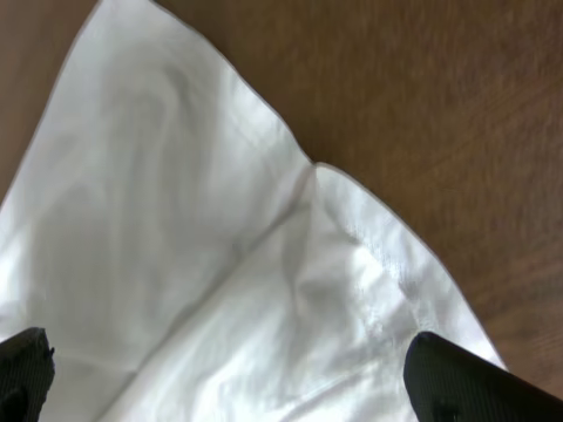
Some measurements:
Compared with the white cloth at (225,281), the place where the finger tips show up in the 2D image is lower.
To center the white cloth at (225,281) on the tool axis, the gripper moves 0.2 cm left and 5.0 cm down.
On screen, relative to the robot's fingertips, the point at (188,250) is higher.
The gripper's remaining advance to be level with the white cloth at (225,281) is 9.9 cm.
